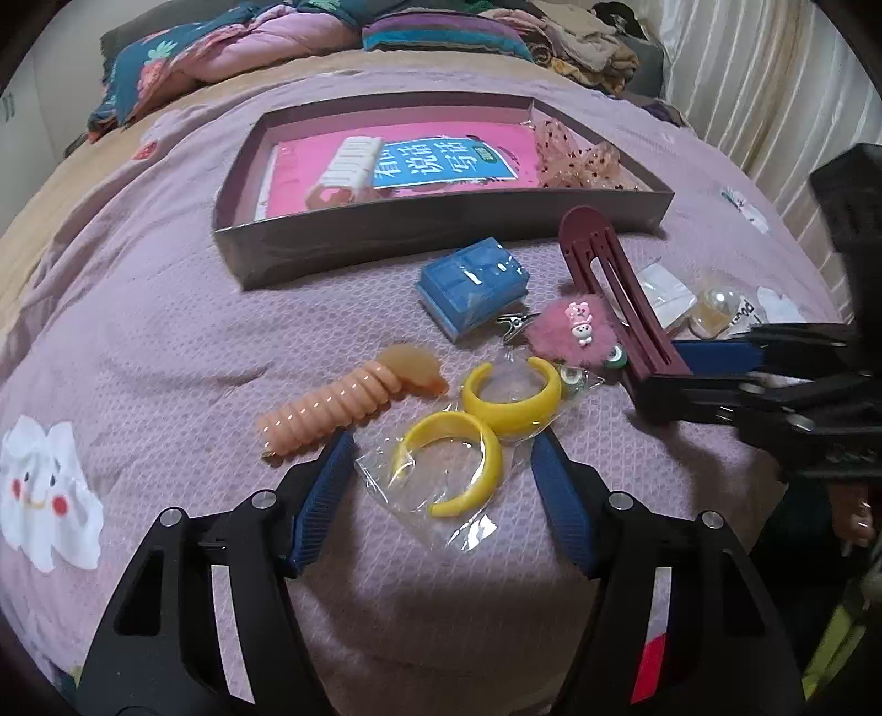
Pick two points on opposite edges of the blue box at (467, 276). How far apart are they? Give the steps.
Physical span ≈ 3.6 cm
Opposite edges: (452, 252), (494, 320)
Apparent span = √((494 − 452)² + (320 − 252)²) = 80 px
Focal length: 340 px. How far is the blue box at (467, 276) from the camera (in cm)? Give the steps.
Depth = focal length × physical span / apparent span = 340 × 3.6 / 80 = 15.3 cm
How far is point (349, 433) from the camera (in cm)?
11.3
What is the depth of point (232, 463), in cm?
11.0
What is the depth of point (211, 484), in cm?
10.4
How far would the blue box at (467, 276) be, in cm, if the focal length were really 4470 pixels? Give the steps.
Depth = focal length × physical span / apparent span = 4470 × 3.6 / 80 = 201.2 cm
